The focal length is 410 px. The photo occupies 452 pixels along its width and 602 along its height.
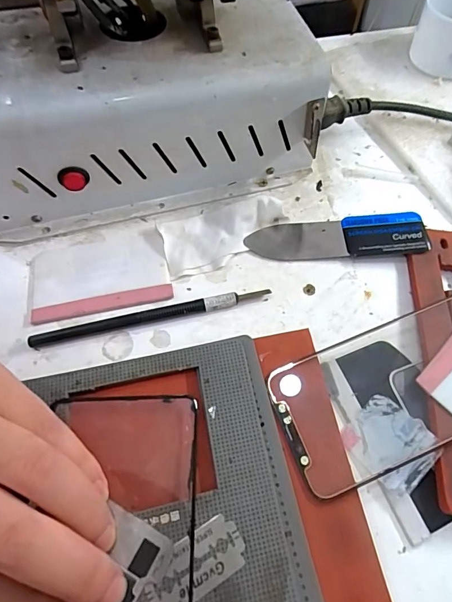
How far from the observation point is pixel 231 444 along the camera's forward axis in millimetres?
205

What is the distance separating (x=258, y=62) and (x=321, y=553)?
254 millimetres

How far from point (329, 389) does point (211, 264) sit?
0.344ft

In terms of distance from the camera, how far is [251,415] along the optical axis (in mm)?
212

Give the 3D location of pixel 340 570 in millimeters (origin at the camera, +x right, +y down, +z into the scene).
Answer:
(51, 118, 183)

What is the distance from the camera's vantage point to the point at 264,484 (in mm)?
197

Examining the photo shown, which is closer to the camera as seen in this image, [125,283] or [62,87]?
[62,87]

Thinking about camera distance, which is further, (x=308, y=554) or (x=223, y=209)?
(x=223, y=209)

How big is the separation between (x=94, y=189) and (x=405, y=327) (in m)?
0.212

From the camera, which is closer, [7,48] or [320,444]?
[320,444]

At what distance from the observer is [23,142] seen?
0.729 feet

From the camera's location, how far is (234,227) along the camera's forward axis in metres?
0.271

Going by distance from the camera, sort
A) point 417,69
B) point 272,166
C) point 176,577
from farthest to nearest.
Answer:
1. point 417,69
2. point 272,166
3. point 176,577

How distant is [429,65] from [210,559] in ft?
1.296

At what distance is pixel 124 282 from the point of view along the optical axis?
0.836ft

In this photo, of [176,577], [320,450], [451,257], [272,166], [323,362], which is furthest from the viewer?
[272,166]

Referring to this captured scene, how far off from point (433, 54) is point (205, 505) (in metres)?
0.379

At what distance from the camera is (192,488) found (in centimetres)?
19.6

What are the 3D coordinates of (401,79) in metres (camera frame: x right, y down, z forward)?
(0.156, -0.196, 0.336)

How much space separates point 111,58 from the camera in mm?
229

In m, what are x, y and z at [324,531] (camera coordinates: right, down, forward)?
(0.045, 0.104, 0.189)

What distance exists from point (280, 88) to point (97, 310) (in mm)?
168

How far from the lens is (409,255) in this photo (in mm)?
256
